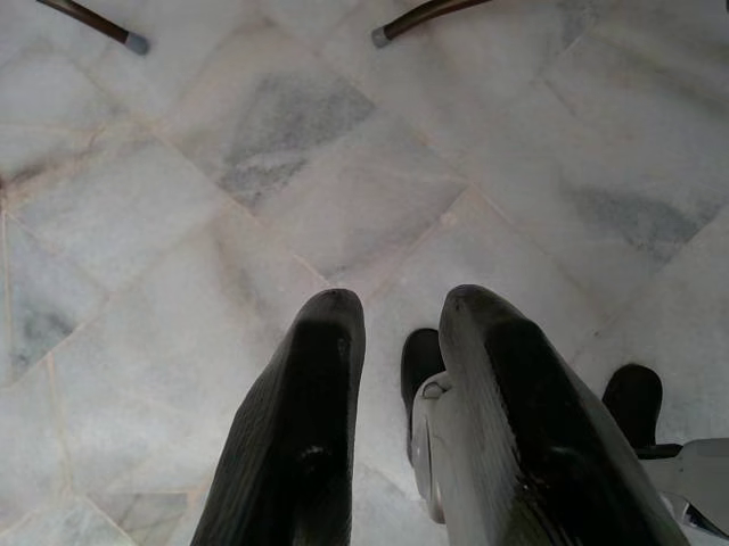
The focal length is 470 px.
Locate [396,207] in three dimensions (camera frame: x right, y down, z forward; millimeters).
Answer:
(44, -96, 683)

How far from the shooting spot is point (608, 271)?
0.662 metres

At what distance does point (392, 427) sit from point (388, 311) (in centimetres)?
16.5

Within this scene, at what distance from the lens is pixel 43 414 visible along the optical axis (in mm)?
677

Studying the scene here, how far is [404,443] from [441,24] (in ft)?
2.088

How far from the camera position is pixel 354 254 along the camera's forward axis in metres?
0.679

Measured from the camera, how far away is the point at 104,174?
2.328 feet

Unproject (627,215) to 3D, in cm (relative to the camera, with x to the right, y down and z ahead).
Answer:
(38.4, -8.3, 66.9)

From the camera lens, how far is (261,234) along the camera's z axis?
0.689 metres

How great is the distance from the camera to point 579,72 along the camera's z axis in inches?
27.50

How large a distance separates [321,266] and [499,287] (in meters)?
0.262

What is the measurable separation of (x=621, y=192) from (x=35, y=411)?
933mm

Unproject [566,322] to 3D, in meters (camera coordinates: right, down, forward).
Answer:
(0.288, 0.073, 0.656)

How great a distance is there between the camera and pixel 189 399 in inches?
26.39

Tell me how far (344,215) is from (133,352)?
14.81 inches

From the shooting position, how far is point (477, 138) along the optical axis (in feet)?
2.255

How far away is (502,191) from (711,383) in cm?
40.2

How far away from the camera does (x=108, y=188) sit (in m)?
0.707
